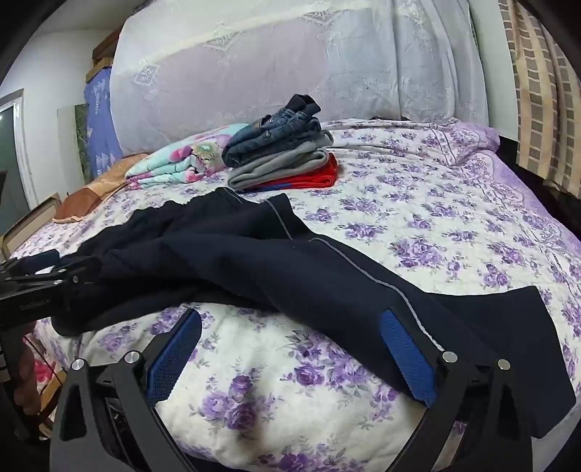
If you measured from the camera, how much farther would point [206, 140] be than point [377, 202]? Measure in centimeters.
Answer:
24.6
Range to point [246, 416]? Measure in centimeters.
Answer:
11.2
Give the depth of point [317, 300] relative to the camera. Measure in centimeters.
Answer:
14.3
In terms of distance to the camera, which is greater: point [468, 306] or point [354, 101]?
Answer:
point [354, 101]
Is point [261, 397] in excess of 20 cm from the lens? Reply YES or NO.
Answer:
NO
